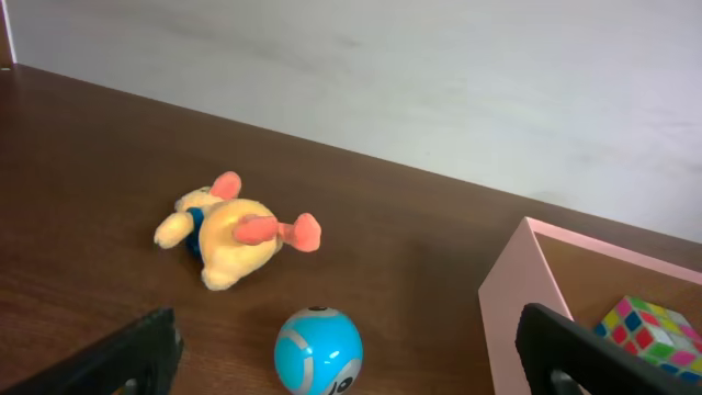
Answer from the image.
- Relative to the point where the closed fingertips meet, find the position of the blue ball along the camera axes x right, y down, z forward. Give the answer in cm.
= (-2.0, 5.5, 12.0)
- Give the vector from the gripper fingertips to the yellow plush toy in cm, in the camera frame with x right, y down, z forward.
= (-9.4, -0.9, 18.1)
